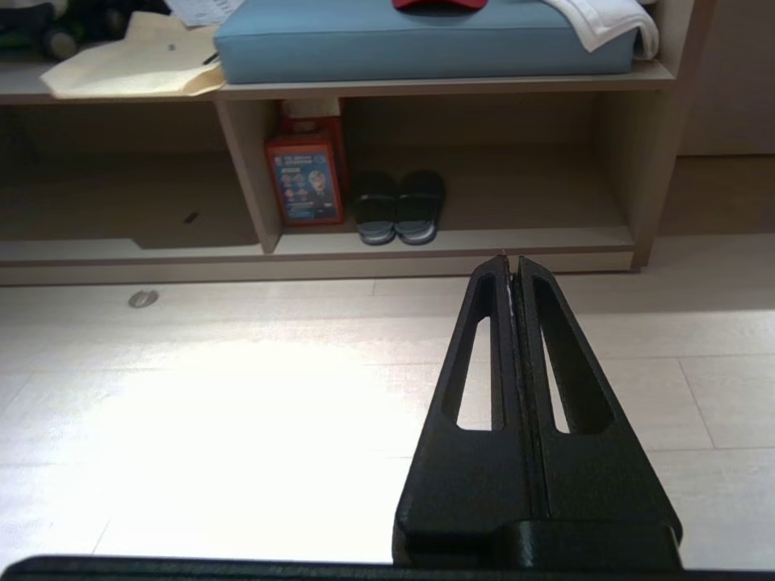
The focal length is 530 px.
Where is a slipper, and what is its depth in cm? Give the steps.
Location: (421, 190)
Edge pixels: (397, 204), (440, 211)
Size in pixels = √((440 - 397)² + (211 - 204)²) = 44 px
Real size ≈ 10.0 cm
Depth = focal length × real size / size in pixels = 530 × 10.0 / 44 = 120.5 cm
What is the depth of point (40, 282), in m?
1.157
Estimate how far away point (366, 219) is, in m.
1.162
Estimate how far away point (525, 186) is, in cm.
131.2
